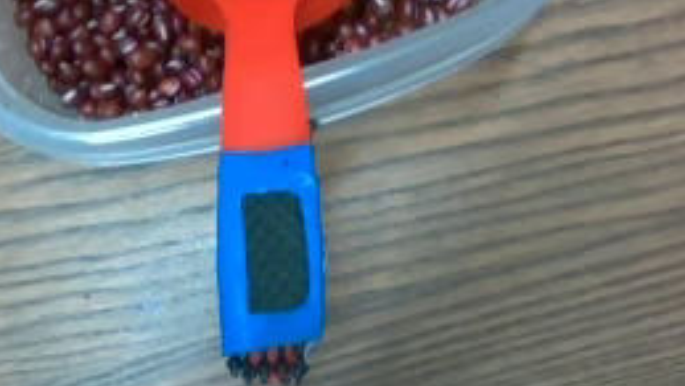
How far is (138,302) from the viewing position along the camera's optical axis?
27.1 centimetres

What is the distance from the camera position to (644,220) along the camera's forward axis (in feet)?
0.925

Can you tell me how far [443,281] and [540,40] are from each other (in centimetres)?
8.1

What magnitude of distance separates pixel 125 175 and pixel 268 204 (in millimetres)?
102

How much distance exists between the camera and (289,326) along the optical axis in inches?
7.07

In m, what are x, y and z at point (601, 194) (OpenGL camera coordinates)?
(0.080, -0.001, -0.282)

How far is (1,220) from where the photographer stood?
0.270m

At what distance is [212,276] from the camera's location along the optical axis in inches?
10.74

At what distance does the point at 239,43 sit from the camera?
20.4cm

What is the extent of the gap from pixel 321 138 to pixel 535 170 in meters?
0.068

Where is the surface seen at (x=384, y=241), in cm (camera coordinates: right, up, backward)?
(1.3, -1.6, -27.7)

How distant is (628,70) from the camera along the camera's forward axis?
28.4 cm

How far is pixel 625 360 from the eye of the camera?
0.916 feet

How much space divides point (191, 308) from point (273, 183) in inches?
3.84

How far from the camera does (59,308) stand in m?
0.269

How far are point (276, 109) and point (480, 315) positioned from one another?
0.380 feet

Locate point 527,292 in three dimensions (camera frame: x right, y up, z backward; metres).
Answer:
(0.057, -0.032, -0.279)
